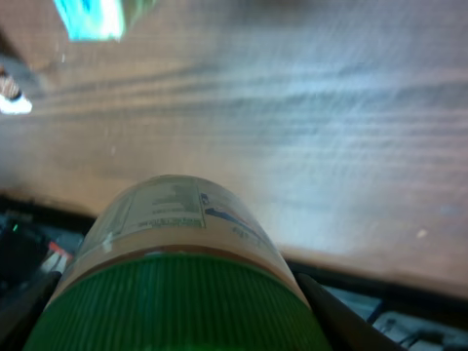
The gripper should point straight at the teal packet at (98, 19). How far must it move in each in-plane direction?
left by 3.2 cm / up by 7.4 cm
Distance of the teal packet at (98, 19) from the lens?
~11.1 cm
